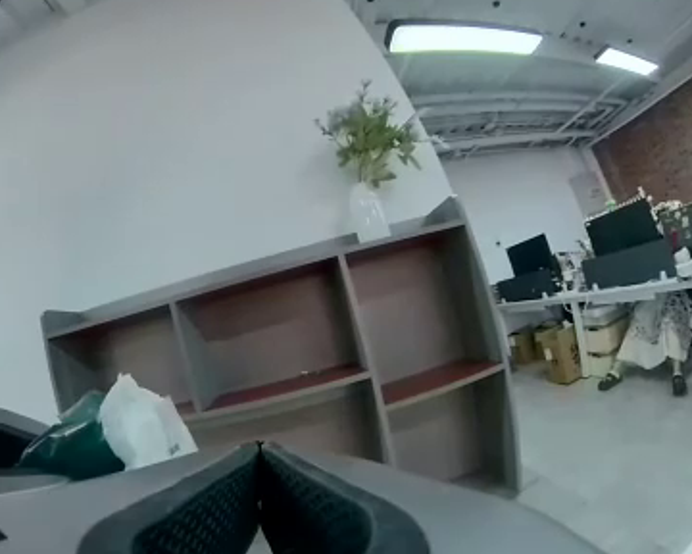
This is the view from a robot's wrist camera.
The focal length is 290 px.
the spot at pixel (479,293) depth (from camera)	22.8in
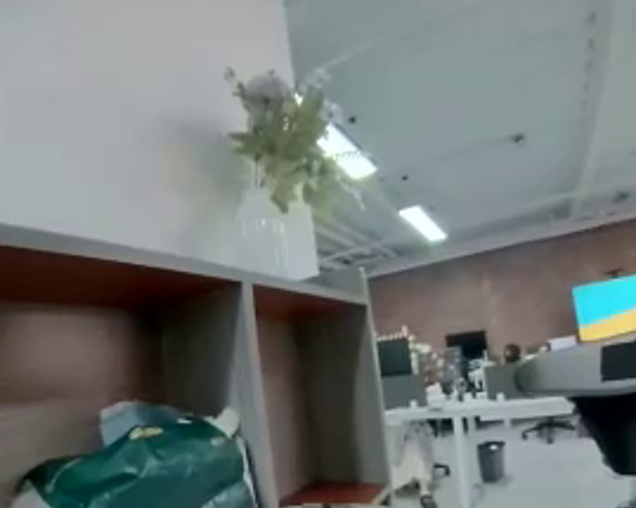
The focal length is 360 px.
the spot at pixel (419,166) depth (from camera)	137.4in
